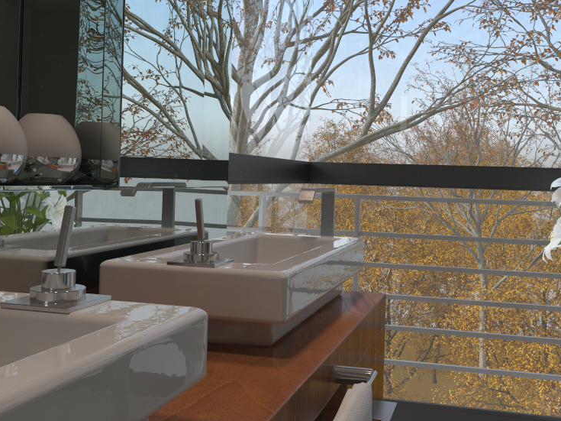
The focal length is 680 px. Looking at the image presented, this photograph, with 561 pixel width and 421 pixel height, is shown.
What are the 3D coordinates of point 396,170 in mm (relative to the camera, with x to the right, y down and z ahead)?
(482, -168, 2786)

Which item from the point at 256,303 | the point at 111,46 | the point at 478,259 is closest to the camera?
the point at 256,303

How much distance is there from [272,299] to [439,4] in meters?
4.22

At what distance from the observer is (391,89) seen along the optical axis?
49.7 ft

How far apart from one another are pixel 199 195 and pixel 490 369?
527 centimetres

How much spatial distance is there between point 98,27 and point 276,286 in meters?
0.65

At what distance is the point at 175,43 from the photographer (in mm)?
1555

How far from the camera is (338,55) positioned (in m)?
5.26

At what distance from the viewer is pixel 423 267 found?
707 cm

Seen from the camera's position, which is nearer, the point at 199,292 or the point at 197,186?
the point at 199,292

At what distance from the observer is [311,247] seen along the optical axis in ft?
5.99

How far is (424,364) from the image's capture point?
21.6 ft

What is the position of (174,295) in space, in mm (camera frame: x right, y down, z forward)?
(-183, 146, 1192)

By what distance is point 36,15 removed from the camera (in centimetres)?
140

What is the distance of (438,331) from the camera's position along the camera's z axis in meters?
6.56

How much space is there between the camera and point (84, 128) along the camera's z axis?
1378 mm

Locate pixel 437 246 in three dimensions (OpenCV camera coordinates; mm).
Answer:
(12289, 2805, 52476)

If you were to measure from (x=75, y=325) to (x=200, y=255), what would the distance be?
1.44ft

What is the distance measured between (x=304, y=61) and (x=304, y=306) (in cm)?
369

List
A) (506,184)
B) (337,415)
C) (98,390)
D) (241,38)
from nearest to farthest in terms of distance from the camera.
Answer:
(98,390) < (337,415) < (506,184) < (241,38)

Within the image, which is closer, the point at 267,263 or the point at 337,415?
the point at 337,415

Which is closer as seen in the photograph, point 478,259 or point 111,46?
point 111,46

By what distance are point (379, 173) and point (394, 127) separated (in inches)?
477
